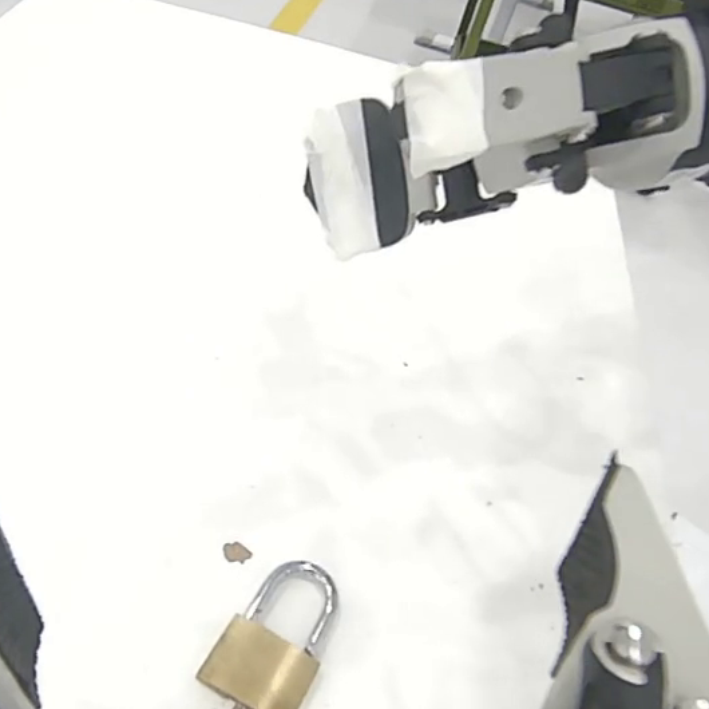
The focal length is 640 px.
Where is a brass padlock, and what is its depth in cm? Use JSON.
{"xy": [264, 673], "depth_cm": 27.3}
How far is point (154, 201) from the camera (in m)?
0.460
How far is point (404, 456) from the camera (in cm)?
36.8
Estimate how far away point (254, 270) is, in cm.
43.6
